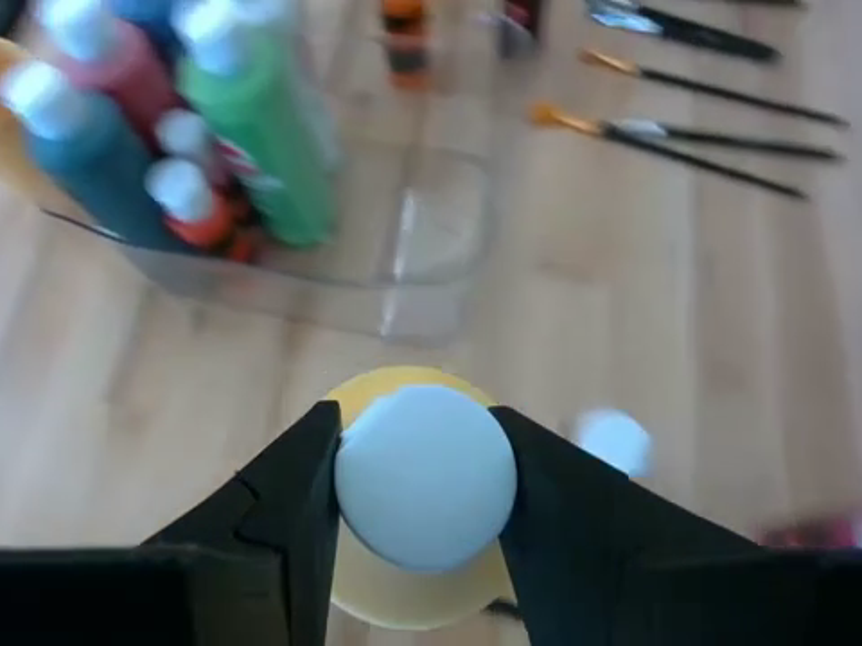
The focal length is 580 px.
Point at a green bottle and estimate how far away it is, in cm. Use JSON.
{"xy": [237, 79], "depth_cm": 27.6}
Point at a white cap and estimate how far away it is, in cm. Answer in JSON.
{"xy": [38, 92], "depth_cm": 25.9}
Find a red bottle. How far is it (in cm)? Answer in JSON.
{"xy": [110, 63], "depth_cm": 29.5}
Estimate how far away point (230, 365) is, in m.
0.38
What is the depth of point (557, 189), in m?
0.39
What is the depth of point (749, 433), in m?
0.31
